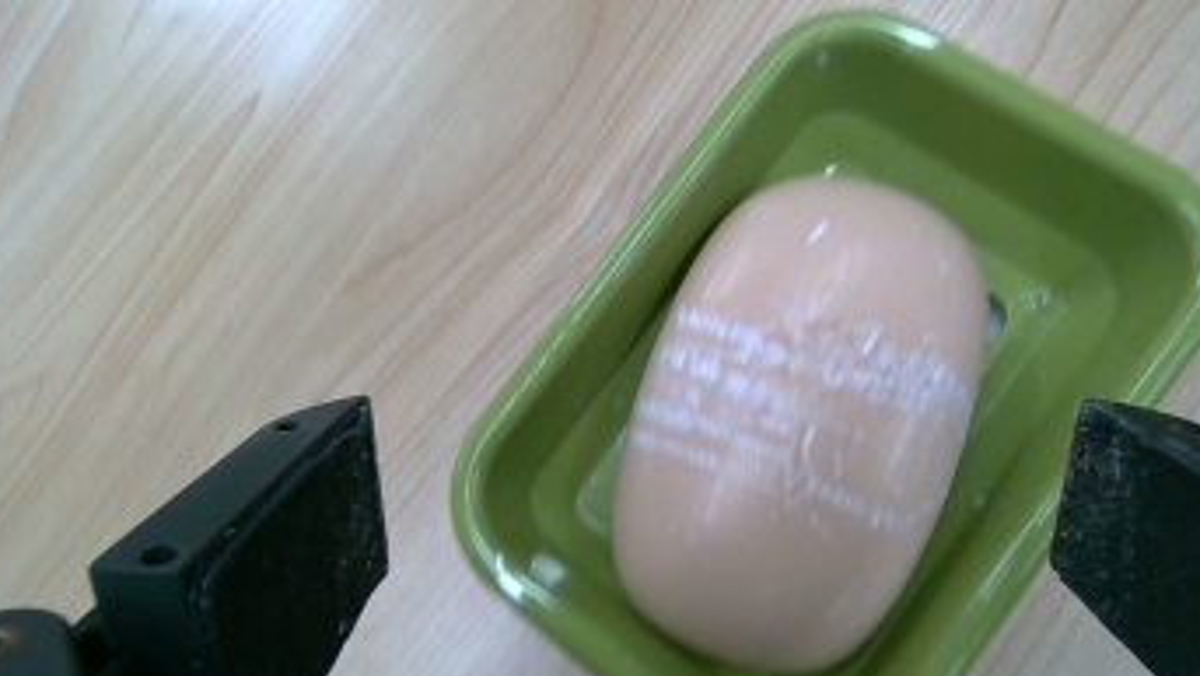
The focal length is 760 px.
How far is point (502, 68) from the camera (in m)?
0.19
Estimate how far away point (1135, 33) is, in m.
0.17
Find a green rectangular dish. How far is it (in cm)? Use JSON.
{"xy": [1124, 225], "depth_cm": 13.6}
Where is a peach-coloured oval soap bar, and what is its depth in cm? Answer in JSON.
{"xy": [799, 422], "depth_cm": 12.7}
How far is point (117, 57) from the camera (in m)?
0.21
